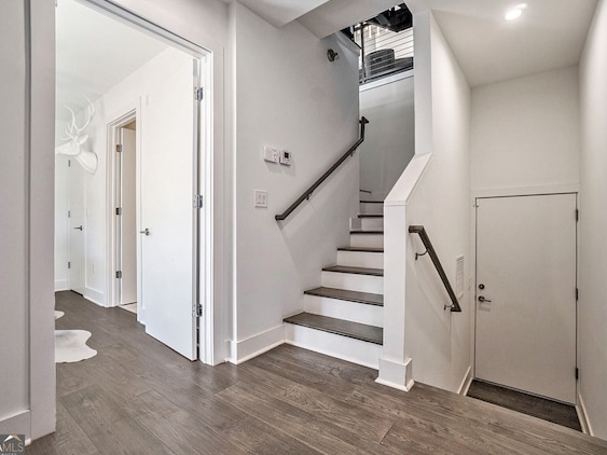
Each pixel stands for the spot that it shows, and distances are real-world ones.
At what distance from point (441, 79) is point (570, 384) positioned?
11.0 feet

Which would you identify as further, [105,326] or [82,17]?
[105,326]

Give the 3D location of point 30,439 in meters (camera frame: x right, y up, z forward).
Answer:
(-1.21, -0.94, 1.44)

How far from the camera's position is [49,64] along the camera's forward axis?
1475mm

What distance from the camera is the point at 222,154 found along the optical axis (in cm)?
227

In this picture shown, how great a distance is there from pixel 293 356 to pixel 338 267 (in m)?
1.03

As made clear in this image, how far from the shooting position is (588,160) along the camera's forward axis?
2769 mm

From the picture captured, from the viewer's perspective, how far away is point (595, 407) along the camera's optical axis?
2.34 meters

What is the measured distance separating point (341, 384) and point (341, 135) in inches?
96.5

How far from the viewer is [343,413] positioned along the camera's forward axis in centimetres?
170

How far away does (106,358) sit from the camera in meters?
2.40

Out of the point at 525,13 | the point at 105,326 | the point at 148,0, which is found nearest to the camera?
the point at 148,0

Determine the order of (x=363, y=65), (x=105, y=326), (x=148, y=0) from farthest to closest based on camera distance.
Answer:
(x=363, y=65) > (x=105, y=326) > (x=148, y=0)

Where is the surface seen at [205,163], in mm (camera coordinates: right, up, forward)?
(-680, 445, 2258)

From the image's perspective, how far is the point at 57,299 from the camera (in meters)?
4.33

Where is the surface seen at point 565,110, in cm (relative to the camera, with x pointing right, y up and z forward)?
(274, 122, 342)

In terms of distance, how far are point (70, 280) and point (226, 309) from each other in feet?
12.5

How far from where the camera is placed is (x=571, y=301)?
339 cm

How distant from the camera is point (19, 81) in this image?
1.40m

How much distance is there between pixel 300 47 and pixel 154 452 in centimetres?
302

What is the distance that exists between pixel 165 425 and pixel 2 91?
65.4 inches

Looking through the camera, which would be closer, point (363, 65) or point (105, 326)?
point (105, 326)

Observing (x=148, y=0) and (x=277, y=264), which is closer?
(x=148, y=0)
